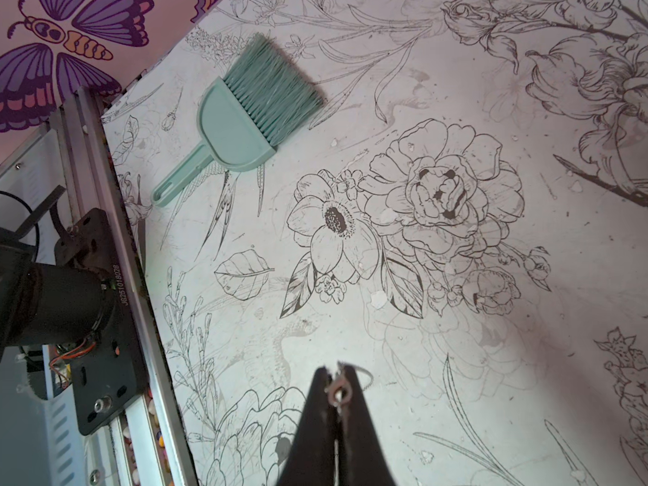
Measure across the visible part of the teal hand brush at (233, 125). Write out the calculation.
Actual size ≈ 19.0 cm
Edge pixels: (155, 204), (293, 66)
Apparent size = √((293 - 155)² + (204 - 66)²) = 195 px
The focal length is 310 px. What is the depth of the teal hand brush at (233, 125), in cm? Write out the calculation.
Depth = focal length · actual size / apparent size = 310 · 19.0 / 195 = 30.2 cm
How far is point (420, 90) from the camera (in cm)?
25.7
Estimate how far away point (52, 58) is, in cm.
41.2
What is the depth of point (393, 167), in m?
0.246
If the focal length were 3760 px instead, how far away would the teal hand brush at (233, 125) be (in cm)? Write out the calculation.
Depth = focal length · actual size / apparent size = 3760 · 19.0 / 195 = 366.4 cm
